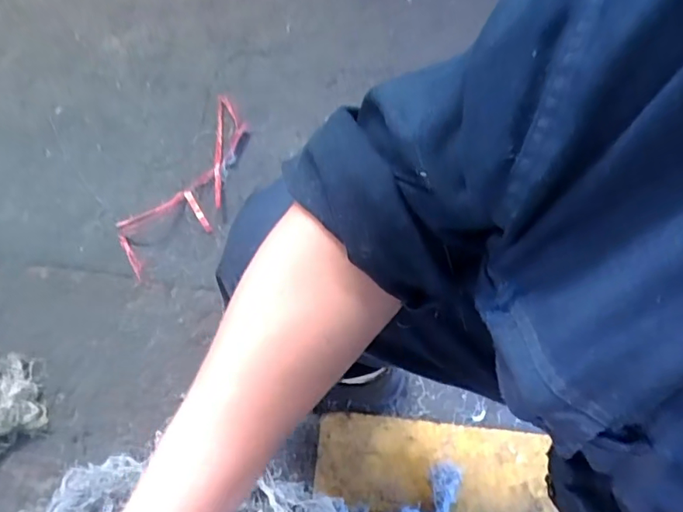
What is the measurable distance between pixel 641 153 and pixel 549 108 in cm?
3.7

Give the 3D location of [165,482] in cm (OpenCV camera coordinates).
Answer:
(-9.0, 11.5, 27.5)

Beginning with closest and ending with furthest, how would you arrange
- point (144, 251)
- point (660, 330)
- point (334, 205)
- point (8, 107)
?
point (660, 330) < point (334, 205) < point (144, 251) < point (8, 107)

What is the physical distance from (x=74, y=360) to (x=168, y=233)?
0.770 ft

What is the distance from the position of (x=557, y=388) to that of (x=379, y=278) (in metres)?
0.10

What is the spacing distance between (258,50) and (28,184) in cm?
47.4

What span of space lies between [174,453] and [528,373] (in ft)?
0.60

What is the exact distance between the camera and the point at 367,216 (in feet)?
0.88

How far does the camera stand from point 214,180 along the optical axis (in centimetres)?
90.2

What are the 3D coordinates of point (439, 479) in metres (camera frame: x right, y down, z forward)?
(0.134, 0.305, 0.736)

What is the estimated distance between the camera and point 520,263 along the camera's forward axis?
25.5 cm

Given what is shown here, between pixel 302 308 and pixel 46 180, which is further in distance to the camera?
pixel 46 180

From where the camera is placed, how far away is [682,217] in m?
0.19

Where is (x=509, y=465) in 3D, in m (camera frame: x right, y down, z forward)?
(0.236, 0.294, 0.759)

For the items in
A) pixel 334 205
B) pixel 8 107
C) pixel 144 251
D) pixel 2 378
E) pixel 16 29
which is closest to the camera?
pixel 334 205

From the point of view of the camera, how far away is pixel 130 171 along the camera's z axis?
925 mm

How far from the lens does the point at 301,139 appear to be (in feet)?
3.22

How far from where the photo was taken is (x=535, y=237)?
24.3 cm

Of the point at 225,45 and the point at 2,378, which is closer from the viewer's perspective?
the point at 2,378

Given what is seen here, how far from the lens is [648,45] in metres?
0.18

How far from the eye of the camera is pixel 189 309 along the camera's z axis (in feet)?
2.75

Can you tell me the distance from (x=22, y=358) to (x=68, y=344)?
0.208 feet

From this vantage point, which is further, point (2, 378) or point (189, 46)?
point (189, 46)
